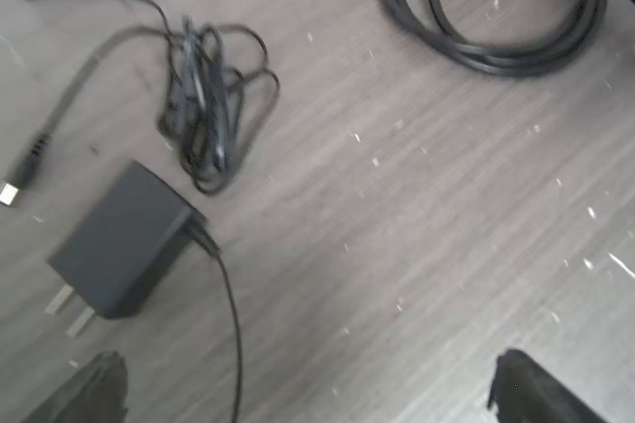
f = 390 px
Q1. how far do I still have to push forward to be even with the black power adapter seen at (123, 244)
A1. 60 mm.

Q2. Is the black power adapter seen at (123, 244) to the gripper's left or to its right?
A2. Looks like left.

